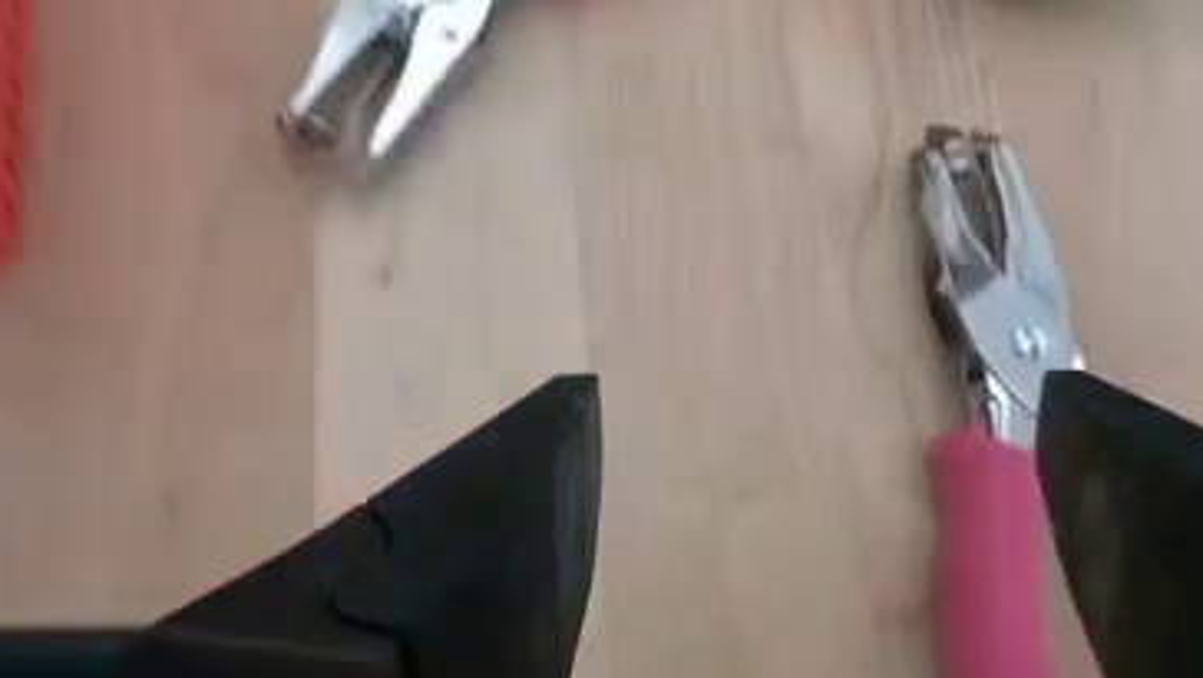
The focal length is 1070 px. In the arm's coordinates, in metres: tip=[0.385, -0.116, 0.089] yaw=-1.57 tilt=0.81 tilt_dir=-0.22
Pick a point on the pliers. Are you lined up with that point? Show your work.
Pliers: pixel (993, 494)
Spot straight below the gripper: (663, 533)
Error right in the picture ≈ 0.056 m
Error up in the picture ≈ 0.007 m
Picture right, in the arm's axes = (cos(yaw), sin(yaw)) = (cos(-1.57), sin(-1.57)) = (0.001, -1.000)
Picture up, in the arm's axes = (-sin(yaw), cos(yaw)) = (1.000, 0.001)
Move = error right × picture right + error up × picture up = 0.056 × (0.001, -1.000) + 0.007 × (1.000, 0.001) = (0.007, -0.056) m
Target = tip + move = (0.385, -0.116) + (0.007, -0.056) = (0.392, -0.172) m
Distance to move = √(0.007² + (-0.056)²) = 0.056 m
Lined up (within 0.02 m)? 0.056 ≥ 0.02, so no
